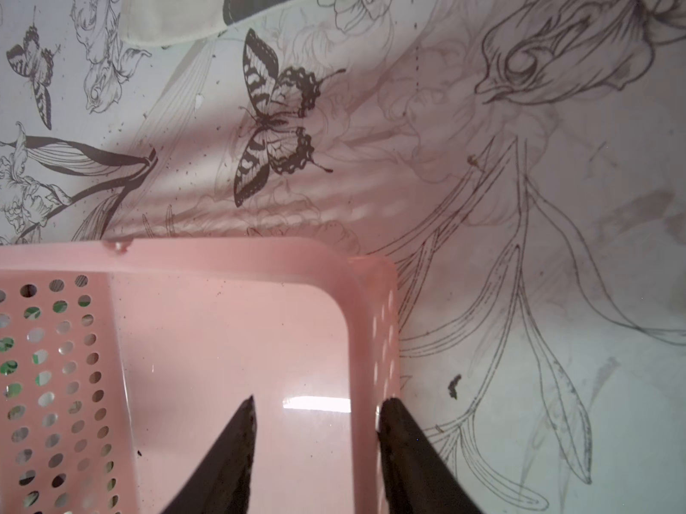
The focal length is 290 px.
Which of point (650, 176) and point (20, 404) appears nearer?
point (650, 176)

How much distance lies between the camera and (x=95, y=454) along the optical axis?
20.4cm

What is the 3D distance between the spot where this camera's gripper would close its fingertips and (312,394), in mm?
76

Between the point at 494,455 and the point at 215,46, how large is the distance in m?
0.251

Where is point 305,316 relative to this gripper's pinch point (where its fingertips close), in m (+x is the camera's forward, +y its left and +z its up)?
(0.067, 0.014, 0.018)

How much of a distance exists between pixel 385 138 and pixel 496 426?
0.436 ft

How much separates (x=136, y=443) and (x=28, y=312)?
130mm

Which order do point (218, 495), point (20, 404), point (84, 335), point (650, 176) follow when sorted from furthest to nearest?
point (84, 335), point (20, 404), point (650, 176), point (218, 495)

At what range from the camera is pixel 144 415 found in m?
0.223

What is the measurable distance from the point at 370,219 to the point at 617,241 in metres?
0.093

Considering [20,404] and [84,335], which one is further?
[84,335]

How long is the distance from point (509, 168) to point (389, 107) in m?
0.058

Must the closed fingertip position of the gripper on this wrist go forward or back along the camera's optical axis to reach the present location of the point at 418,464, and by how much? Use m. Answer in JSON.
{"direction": "back", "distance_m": 0.025}

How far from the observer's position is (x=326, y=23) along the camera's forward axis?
14.1 centimetres

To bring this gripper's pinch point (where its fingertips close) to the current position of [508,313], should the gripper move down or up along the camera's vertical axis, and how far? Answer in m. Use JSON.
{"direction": "up", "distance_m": 0.026}

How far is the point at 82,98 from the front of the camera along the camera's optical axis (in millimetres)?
216

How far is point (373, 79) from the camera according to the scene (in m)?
0.137

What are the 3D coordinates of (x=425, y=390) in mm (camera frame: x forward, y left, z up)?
(146, -39, -61)

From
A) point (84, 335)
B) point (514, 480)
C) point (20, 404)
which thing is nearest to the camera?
point (514, 480)

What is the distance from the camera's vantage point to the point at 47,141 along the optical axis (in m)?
0.242

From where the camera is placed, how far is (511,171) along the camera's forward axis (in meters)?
0.123

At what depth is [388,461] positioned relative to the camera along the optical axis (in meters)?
0.082

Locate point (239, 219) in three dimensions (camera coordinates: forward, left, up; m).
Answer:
(0.171, 0.064, 0.022)

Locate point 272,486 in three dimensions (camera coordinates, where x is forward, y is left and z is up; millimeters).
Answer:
(186, 46, -139)

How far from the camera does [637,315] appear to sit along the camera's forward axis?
0.116 meters

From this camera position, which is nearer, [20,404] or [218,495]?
[218,495]

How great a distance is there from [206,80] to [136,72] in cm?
6.8
